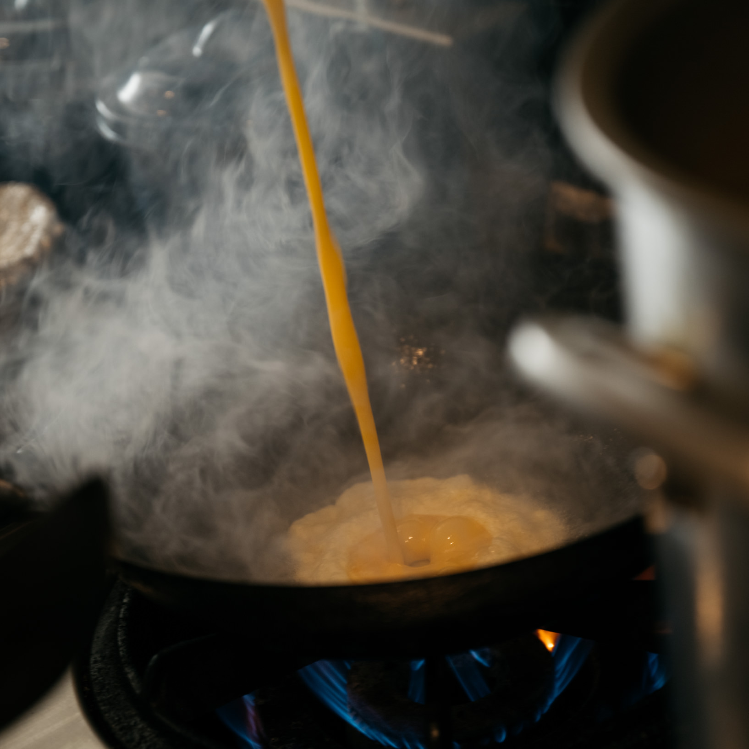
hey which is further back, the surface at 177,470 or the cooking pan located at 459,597 the surface at 177,470
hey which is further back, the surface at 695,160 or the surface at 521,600 the surface at 521,600
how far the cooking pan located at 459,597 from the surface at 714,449 0.179 m
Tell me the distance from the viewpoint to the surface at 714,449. 0.378 m
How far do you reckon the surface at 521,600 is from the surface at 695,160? 0.216 m
